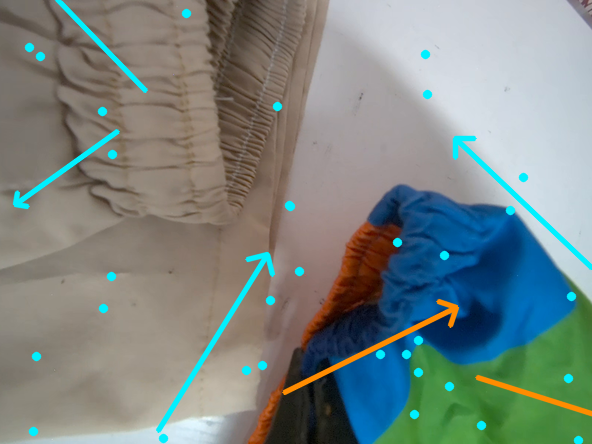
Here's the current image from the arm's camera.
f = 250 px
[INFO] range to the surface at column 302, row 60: 12.7 cm
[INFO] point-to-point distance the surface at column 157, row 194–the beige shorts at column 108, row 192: 1.4 cm
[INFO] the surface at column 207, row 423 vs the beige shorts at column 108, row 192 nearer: the beige shorts at column 108, row 192
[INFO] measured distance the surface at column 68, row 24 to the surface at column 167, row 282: 8.5 cm
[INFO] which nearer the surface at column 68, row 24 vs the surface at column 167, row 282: the surface at column 68, row 24
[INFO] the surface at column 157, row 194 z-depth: 8.3 cm
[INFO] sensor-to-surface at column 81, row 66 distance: 7.0 cm
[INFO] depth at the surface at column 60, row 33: 6.8 cm
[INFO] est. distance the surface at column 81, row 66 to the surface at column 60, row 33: 0.8 cm
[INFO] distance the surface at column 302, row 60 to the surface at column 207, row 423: 18.8 cm
